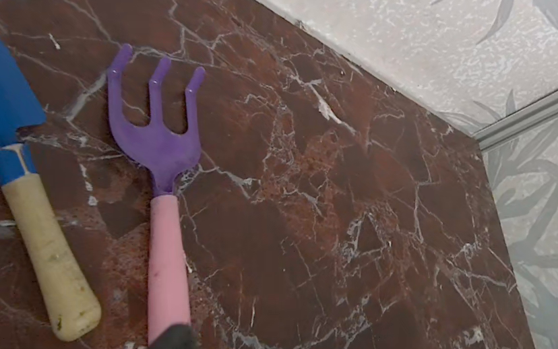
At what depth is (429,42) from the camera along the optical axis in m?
0.646

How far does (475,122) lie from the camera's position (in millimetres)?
840

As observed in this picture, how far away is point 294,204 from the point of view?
1.506 feet

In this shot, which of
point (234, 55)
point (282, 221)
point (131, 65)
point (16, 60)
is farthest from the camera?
point (234, 55)

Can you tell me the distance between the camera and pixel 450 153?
2.403 ft

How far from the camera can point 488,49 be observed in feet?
2.162

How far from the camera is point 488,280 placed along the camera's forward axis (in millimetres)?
665

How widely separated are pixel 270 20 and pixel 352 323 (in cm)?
32.1

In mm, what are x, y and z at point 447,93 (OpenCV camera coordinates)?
(301, -133, 760)

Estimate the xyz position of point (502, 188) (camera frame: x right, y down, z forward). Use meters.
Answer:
(0.434, 0.029, 0.829)

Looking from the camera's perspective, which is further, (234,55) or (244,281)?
(234,55)

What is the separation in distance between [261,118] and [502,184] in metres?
0.582

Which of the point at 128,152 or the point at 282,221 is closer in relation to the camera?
the point at 128,152

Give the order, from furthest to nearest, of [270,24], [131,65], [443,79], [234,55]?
[443,79], [270,24], [234,55], [131,65]

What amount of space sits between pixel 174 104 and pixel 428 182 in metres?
0.391

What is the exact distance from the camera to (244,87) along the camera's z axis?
467 mm

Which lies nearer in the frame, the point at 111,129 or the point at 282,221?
the point at 111,129

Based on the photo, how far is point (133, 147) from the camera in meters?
0.361

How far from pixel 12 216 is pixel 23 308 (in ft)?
0.160

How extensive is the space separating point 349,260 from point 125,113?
0.249 m

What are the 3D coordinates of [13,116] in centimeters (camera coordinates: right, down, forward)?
(-15.5, -3.7, 31.8)

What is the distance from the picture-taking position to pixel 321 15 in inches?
23.59

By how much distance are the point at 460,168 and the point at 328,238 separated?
37.4 cm
